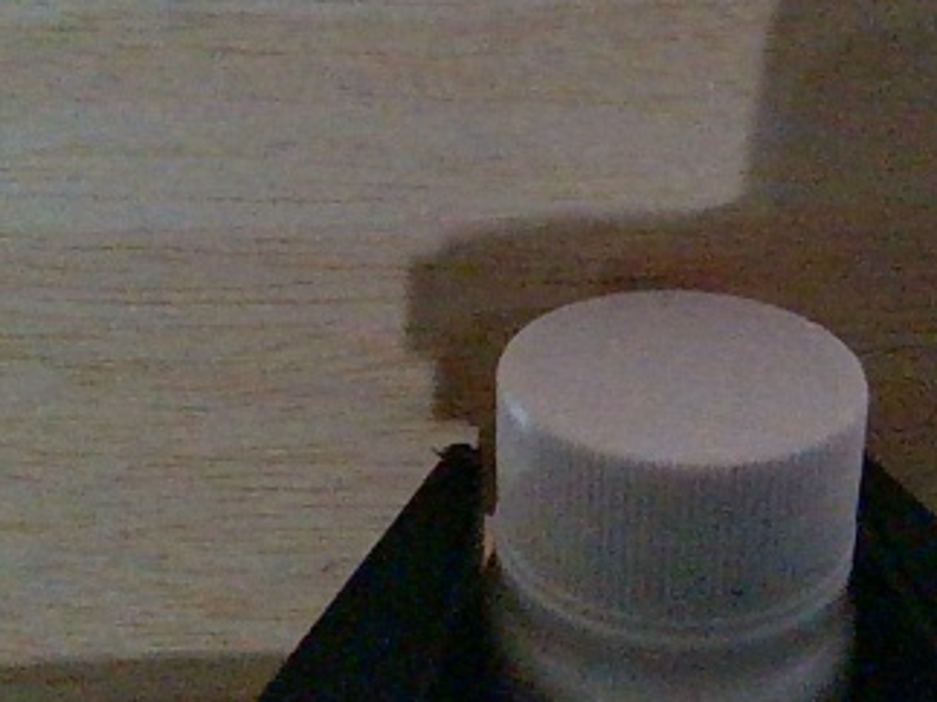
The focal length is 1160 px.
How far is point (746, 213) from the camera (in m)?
0.093
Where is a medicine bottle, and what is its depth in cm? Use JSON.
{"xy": [680, 427], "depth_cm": 7.8}
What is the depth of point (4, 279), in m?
0.097
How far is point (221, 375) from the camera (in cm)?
10.1
